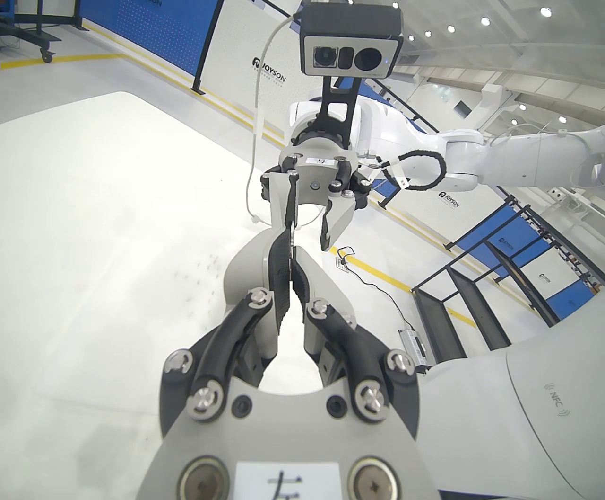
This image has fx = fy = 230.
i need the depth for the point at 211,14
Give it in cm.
approx. 214.8 centimetres
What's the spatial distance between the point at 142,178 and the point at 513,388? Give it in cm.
approx. 63.5 centimetres
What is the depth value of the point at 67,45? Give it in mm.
approx. 1807 millimetres
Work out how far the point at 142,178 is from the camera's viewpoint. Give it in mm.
approx. 374 millimetres
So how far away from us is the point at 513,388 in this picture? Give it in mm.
approx. 272 millimetres
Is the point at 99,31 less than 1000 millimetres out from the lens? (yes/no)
no
